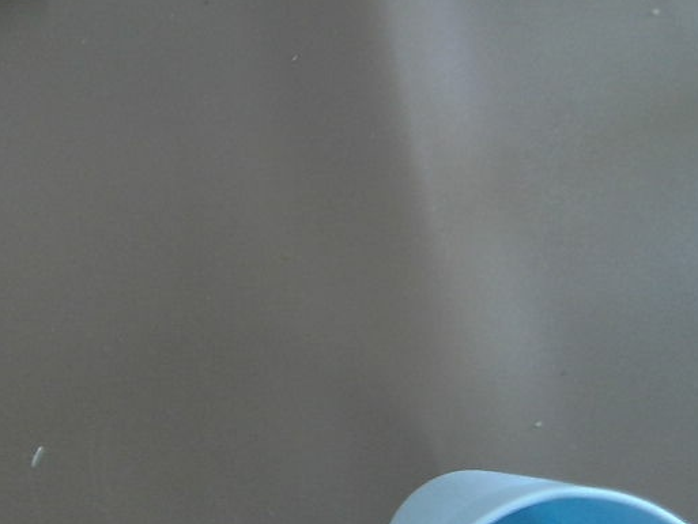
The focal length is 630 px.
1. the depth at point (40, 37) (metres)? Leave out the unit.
0.28
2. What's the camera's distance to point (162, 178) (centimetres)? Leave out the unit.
27
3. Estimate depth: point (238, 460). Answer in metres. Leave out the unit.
0.23
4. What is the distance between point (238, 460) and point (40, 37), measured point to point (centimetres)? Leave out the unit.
20
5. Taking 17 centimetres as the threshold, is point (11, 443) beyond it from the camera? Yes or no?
Yes.
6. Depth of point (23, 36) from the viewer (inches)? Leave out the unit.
11
